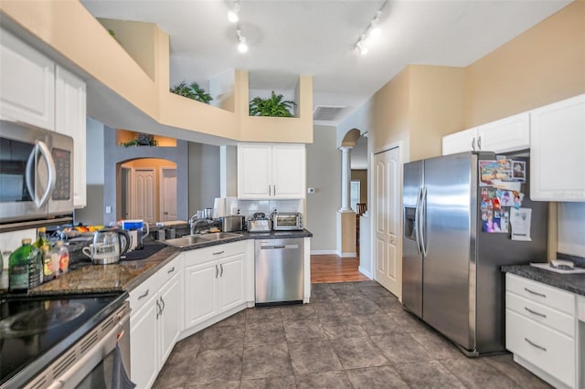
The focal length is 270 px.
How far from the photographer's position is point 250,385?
2.05 meters

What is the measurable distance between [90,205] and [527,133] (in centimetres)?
774

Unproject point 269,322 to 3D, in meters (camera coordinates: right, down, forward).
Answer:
(-0.26, 1.45, 3.04)

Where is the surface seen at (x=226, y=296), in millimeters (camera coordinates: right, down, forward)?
(-755, 1160, 3074)

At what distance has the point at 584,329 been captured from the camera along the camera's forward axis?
1.81 meters

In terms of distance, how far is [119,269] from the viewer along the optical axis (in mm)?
1847

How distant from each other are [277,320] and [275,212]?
4.69 ft

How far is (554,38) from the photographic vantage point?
2.50m

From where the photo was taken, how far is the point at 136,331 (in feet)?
5.53

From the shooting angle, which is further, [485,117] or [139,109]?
[485,117]

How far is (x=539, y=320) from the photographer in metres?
2.07

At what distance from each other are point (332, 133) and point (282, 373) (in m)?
5.21

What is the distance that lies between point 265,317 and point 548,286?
8.62 feet

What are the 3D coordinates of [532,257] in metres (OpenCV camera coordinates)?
(2.17, 0.57, 2.44)

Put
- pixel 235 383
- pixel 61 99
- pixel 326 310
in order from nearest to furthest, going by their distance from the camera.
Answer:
pixel 61 99
pixel 235 383
pixel 326 310

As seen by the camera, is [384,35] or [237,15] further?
[384,35]

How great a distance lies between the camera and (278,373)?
2.20 metres

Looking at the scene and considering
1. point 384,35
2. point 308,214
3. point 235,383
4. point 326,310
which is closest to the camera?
point 235,383

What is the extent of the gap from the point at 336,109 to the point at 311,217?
2.47 metres

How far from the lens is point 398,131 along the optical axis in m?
3.72

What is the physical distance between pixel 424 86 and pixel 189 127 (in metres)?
2.97

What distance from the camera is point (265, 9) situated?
2424 millimetres

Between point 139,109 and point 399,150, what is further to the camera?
point 399,150
